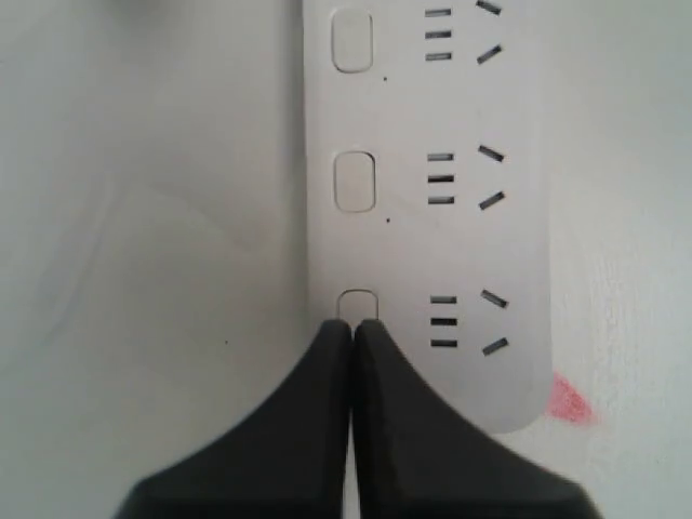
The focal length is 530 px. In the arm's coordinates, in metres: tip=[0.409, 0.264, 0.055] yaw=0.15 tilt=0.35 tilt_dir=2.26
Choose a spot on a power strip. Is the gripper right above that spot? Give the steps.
Power strip: at (428, 208)
Spot straight below the gripper: (383, 320)
Error right in the picture ≈ 0.015 m
Error up in the picture ≈ 0.040 m
Picture right, in the arm's axes = (cos(yaw), sin(yaw)) = (cos(0.15), sin(0.15)) = (0.989, 0.149)
Picture up, in the arm's axes = (-sin(yaw), cos(yaw)) = (-0.149, 0.989)
Move = error right × picture right + error up × picture up = 0.015 × (0.989, 0.149) + 0.040 × (-0.149, 0.989) = (0.009, 0.042) m
Target = tip + move = (0.409, 0.264) + (0.009, 0.042) = (0.418, 0.306) m
Distance to move = √(0.009² + 0.042²) = 0.043 m
Lined up (within 0.02 m)? 0.043 ≥ 0.02, so no
